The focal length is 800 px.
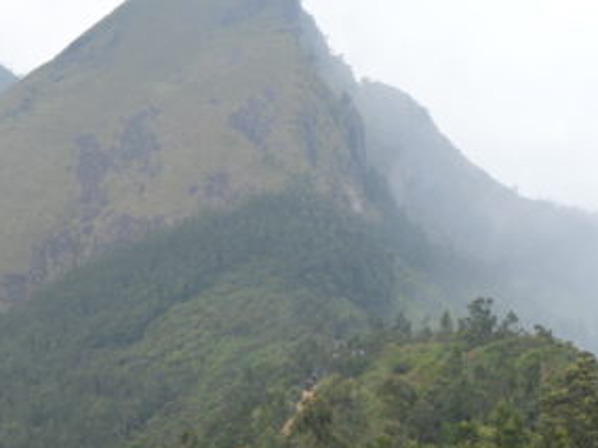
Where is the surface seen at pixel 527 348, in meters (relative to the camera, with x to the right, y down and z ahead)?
(21.79, 12.19, 73.42)

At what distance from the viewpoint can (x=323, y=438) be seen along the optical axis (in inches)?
2385

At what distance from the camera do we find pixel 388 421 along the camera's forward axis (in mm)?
63301

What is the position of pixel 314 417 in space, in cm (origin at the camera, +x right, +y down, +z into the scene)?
(121, 1499, 6007)

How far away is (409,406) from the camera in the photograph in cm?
6226

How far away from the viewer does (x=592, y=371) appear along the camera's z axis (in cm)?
4300

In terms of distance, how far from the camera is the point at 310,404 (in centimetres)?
6342

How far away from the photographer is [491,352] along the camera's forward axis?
240 ft

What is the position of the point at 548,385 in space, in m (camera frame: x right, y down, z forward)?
(15.22, 10.13, 46.49)

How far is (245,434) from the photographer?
80.3m

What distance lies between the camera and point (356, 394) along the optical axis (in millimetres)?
74381

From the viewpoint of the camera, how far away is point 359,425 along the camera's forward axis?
65.0m
